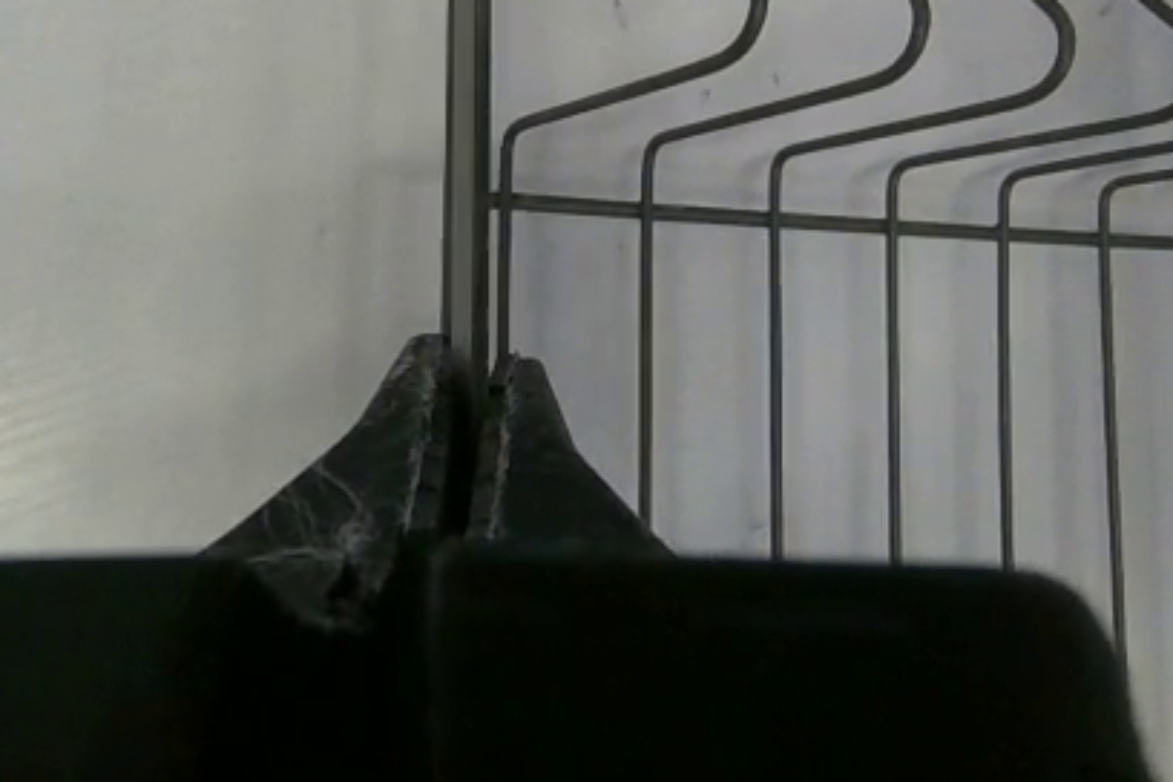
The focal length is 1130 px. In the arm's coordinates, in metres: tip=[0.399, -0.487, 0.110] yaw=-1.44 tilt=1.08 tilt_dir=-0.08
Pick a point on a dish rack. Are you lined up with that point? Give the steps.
Dish rack: pixel (1039, 360)
Where the gripper would land, going straight down: (348, 391)
Error right in the picture ≈ 0.170 m
Error up in the picture ≈ 0.010 m
Picture right, in the arm's axes = (cos(yaw), sin(yaw)) = (cos(-1.44), sin(-1.44)) = (0.130, -0.991)
Picture up, in the arm's axes = (-sin(yaw), cos(yaw)) = (0.991, 0.130)
Move = error right × picture right + error up × picture up = 0.170 × (0.130, -0.991) + 0.010 × (0.991, 0.130) = (0.032, -0.167) m
Goal = tip + move = (0.399, -0.487) + (0.032, -0.167) = (0.431, -0.654) m
Distance to move = √(0.032² + (-0.167)²) = 0.170 m
Lined up (within 0.02 m)? 0.170 ≥ 0.02, so no
